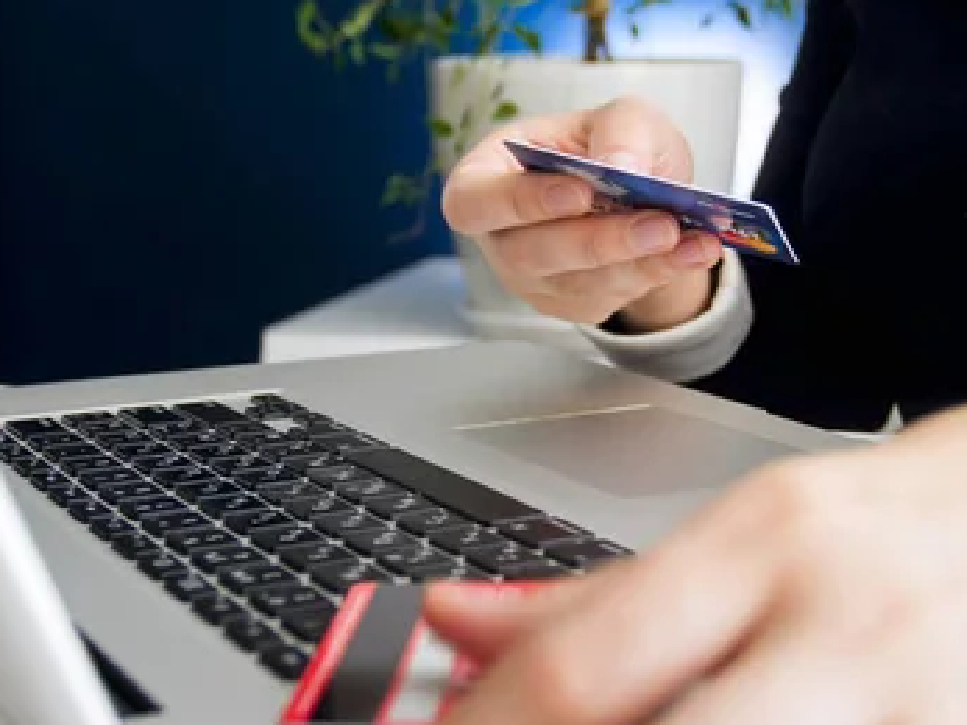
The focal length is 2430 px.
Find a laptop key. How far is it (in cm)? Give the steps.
Position in the image: (441, 486)
Endpoints: (346, 453), (536, 514)
Size in pixels = √((536 − 346)² + (514 − 453)²) = 200 px
Actual size ≈ 5.4 cm
Depth = focal length × actual size / size in pixels = 2430 × 5.4 / 200 = 65.6 cm
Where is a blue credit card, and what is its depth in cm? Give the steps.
Position in the image: (667, 199)
Endpoints: (508, 146), (795, 252)
Size in pixels = √((795 − 508)² + (252 − 146)²) = 306 px
Actual size ≈ 9.0 cm
Depth = focal length × actual size / size in pixels = 2430 × 9.0 / 306 = 71.5 cm
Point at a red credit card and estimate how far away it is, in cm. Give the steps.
Position in the image: (383, 665)
Endpoints: (282, 715), (550, 584)
Size in pixels = √((550 − 282)² + (715 − 584)²) = 298 px
Actual size ≈ 6.4 cm
Depth = focal length × actual size / size in pixels = 2430 × 6.4 / 298 = 52.2 cm
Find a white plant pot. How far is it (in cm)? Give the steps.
Position in the image: (564, 93)
Endpoints: (455, 235), (737, 59)
Size in pixels = √((737 − 455)² + (235 − 59)²) = 332 px
Actual size ≈ 17.4 cm
Depth = focal length × actual size / size in pixels = 2430 × 17.4 / 332 = 127.4 cm
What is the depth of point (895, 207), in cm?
95.3
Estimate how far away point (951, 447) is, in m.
0.485
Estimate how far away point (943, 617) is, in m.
0.462
